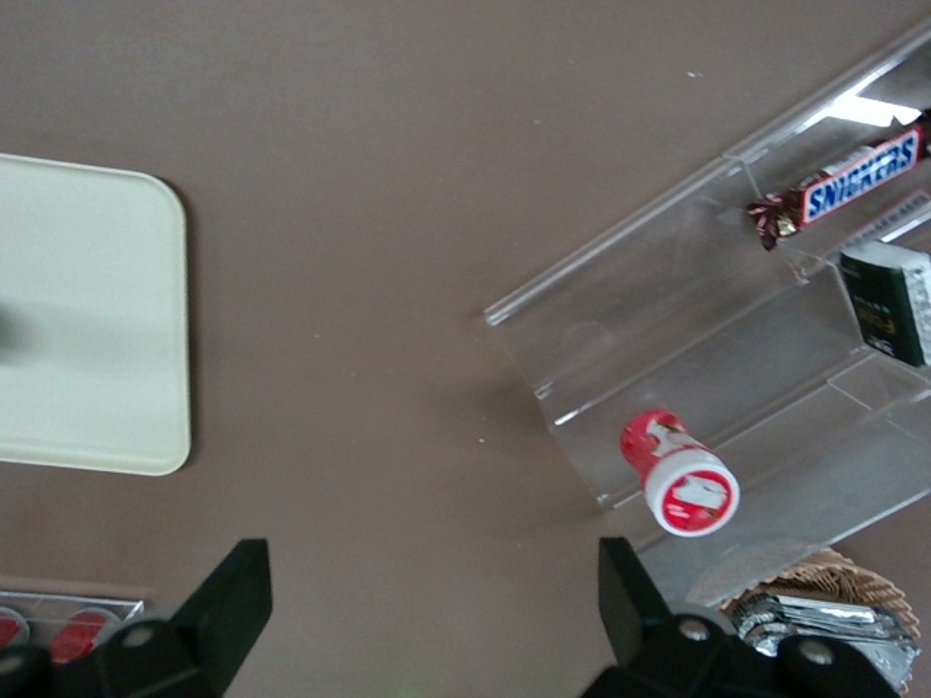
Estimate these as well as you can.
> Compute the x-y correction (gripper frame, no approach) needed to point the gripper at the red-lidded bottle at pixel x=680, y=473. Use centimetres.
13.5 centimetres right, 4.5 centimetres down
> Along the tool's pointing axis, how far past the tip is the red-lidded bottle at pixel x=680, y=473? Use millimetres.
181 millimetres
